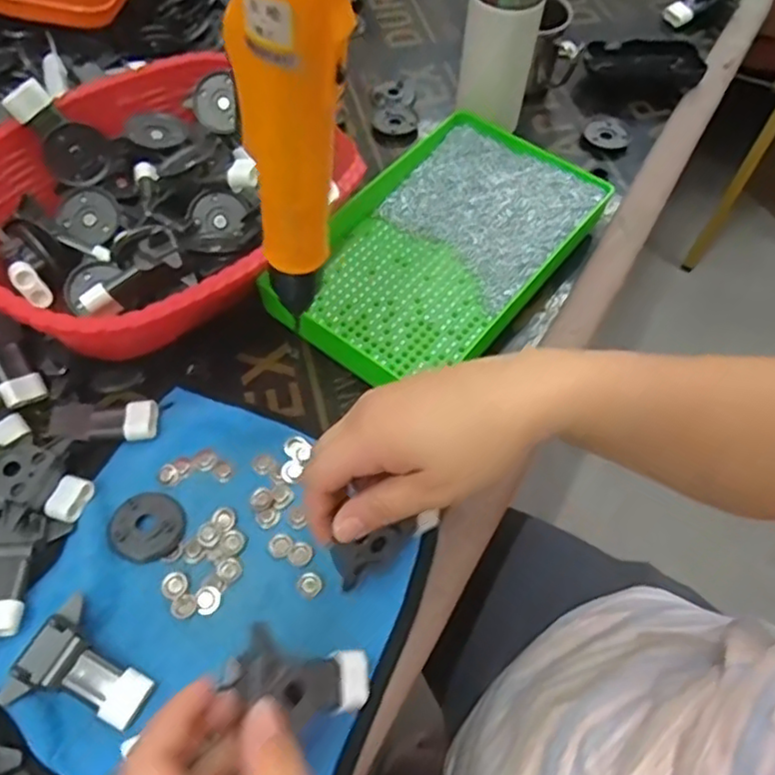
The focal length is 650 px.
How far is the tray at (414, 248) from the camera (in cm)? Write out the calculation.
Edges: (324, 354), (553, 154)
Physical size ≈ 22.2 cm
Size in pixels = sqrt((553 - 324)^2 + (354 - 154)^2) = 304 px
Distance from the camera = focal length * physical size / size in pixels = 650 * 22.2 / 304 = 47.5 cm
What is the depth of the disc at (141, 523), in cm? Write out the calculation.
Edges: (107, 527), (185, 527)
Physical size ≈ 4.5 cm
Size in pixels = 185 - 107 = 78 px
Distance from the camera = focal length * physical size / size in pixels = 650 * 4.5 / 78 = 37.5 cm
